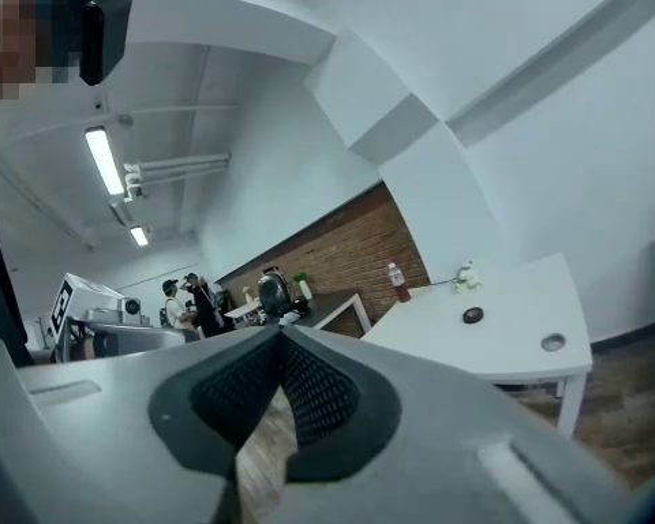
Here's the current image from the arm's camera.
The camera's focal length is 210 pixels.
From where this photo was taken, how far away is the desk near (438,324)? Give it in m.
About 0.72 m

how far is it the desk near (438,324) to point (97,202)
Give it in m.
About 4.28 m

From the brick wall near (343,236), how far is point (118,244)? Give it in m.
About 5.61 m

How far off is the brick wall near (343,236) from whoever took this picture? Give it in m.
About 1.47 m

